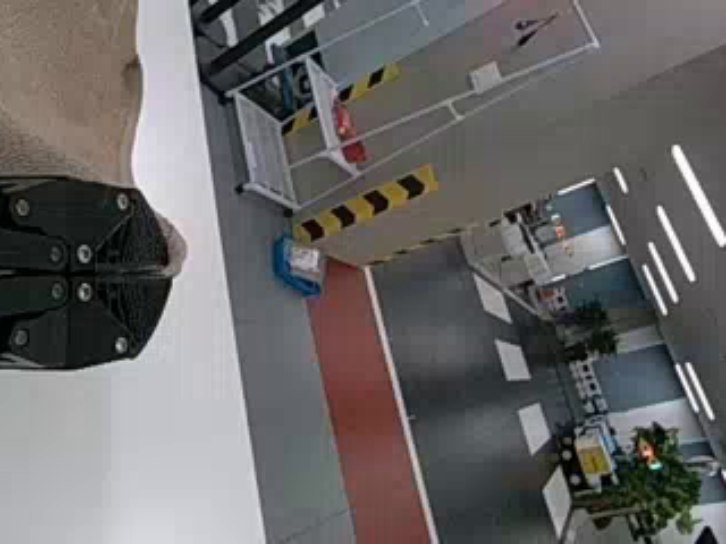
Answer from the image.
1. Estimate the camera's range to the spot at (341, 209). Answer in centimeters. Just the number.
248.8
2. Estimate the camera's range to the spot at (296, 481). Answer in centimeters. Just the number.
192.1
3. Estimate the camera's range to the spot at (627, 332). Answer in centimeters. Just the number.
1385.5
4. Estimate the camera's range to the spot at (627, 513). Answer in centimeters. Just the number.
749.0
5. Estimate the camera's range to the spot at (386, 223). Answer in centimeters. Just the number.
266.6
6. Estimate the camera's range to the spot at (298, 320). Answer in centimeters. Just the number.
236.8
